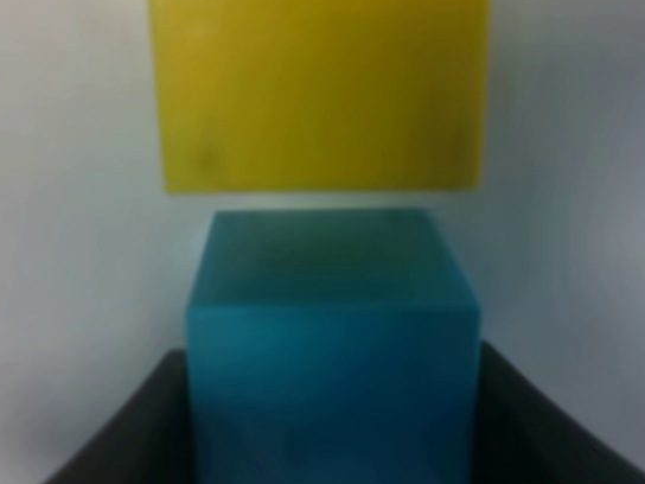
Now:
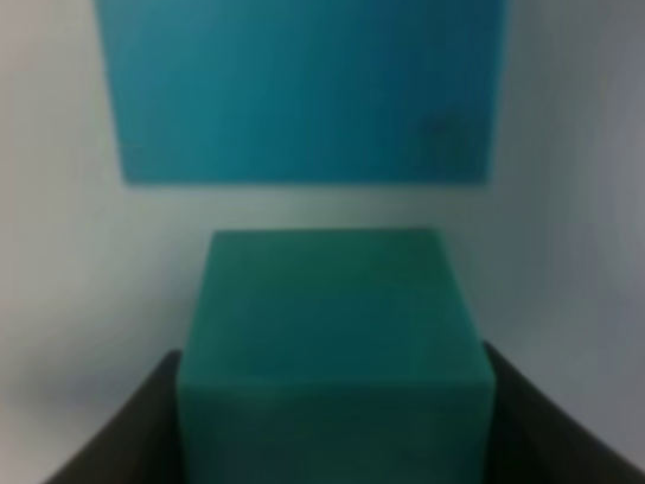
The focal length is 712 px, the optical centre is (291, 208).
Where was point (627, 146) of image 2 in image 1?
[574, 324]
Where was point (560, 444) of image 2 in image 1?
on the gripper
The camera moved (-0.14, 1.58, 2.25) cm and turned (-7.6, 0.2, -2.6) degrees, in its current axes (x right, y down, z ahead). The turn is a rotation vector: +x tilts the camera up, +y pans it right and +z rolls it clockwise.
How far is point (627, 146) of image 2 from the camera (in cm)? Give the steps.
Same point in image 1: (574, 324)
Lens distortion: small
Without the rotation = (574, 324) rotated by (7.6, -0.2, 2.6) degrees = (564, 241)
Parallax in y = 241 - 146 = 95 px
Pixels from centre = 241 - 208 = 33 px
Depth = (focal length · move down - pixels from centre · move ahead) / parallax = (712 · 1.58 - 33 · 2.25) / 95 = (1124.96 - 74.25) / 95 = 1050.71 / 95 = 11.1 cm
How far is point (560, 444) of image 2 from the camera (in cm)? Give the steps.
Same point in image 1: it moves with the camera, so can't triangulate
Estimated depth ≈ 9.4 cm
